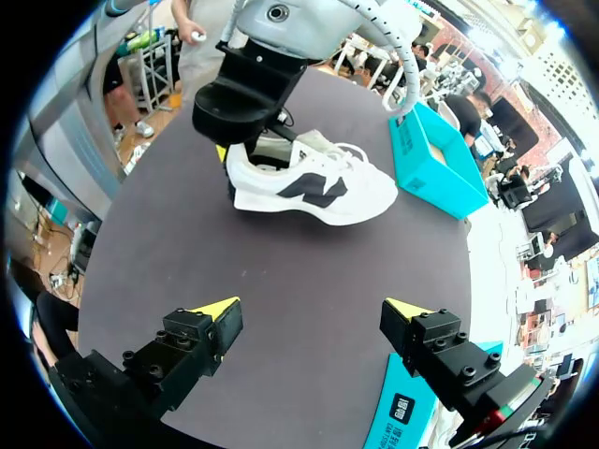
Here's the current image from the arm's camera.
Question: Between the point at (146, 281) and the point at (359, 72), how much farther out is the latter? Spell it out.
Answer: One hundred seventy-nine centimetres

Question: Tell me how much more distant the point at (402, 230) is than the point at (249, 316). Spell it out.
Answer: Sixteen centimetres

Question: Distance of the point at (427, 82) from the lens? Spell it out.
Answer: Three hundred seven centimetres

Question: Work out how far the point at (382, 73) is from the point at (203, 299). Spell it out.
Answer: Three hundred twenty-five centimetres

